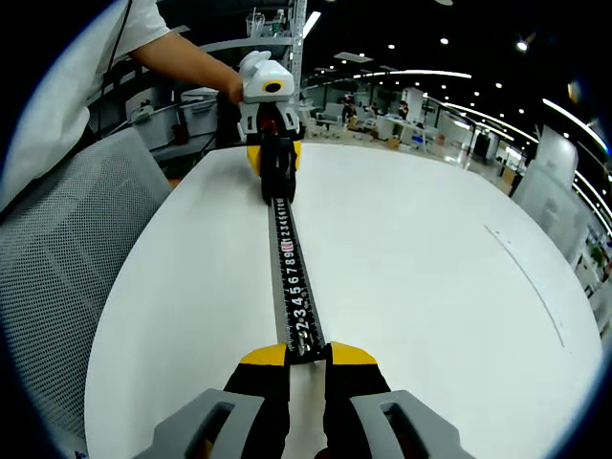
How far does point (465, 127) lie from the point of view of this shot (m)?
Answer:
3.497
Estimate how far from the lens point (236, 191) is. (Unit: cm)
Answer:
30.5
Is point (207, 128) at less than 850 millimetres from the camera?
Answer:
no
